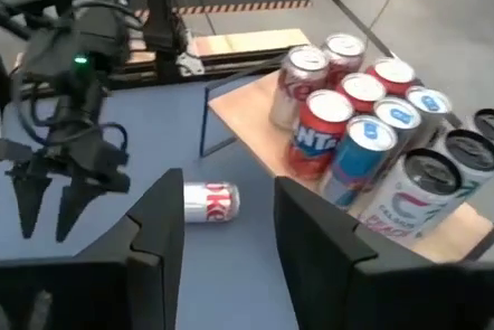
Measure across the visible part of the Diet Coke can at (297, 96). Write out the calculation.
Physical size: about 13.0 cm
Edge pixels: (290, 130), (309, 46)
Size in the image = sqrt((309 - 290)^2 + (130 - 46)^2) = 86 px
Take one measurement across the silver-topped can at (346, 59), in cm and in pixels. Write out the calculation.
Physical size: about 5.3 cm
Edge pixels: (328, 62), (364, 57)
Size in the image = sqrt((364 - 328)^2 + (62 - 57)^2) = 36 px
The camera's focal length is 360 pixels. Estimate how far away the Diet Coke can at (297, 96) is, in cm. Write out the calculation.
Depth = focal length * physical size / size in the image = 360 * 13.0 / 86 = 54.4 cm
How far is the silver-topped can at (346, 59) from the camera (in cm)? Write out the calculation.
Depth = focal length * physical size / size in the image = 360 * 5.3 / 36 = 53.0 cm
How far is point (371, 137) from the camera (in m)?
0.394
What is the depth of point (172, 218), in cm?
7.4
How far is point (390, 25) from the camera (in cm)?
256.7
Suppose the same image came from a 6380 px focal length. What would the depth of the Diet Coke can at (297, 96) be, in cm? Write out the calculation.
Depth = focal length * physical size / size in the image = 6380 * 13.0 / 86 = 964.4 cm
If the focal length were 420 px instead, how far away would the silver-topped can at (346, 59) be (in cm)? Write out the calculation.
Depth = focal length * physical size / size in the image = 420 * 5.3 / 36 = 61.8 cm
